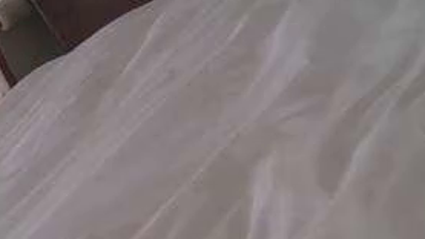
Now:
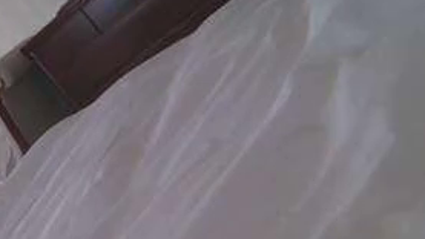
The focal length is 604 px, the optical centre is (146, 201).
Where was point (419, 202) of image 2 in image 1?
[310, 109]
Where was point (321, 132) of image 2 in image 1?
[256, 60]
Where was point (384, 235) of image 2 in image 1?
[278, 134]
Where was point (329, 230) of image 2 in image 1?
[239, 134]
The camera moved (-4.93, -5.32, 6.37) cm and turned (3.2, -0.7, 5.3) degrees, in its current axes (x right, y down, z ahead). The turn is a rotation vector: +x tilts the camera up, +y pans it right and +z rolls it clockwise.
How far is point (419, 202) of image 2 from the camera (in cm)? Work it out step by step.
Match in image 1: (310, 109)
Lens distortion: small
Corrected for the turn = (310, 109) rotated by (-3.2, 0.7, -5.3) degrees = (309, 128)
Shift in x = 309 − 419 = -110 px
Pixels from centre = 309 − 146 = 163 px
Depth = (focal length × move right − pixels from centre × move ahead) / shift = (604 × (-4.93) − 163 × 6.37) / (-110) = (-2977.72 − 1038.31) / (-110) = -4016.03 / (-110) = 36.5 cm
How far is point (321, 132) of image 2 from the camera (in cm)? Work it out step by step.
Match in image 1: (256, 60)
Lens distortion: small
Corrected for the turn = (256, 60) rotated by (-3.2, 0.7, -5.3) degrees = (250, 85)
Shift in x = 250 − 321 = -71 px
Pixels from centre = 250 − 146 = 104 px
Depth = (focal length × move right − pixels from centre × move ahead) / shift = (604 × (-4.93) − 104 × 6.37) / (-71) = (-2977.72 − 662.48) / (-71) = -3640.2 / (-71) = 51.3 cm
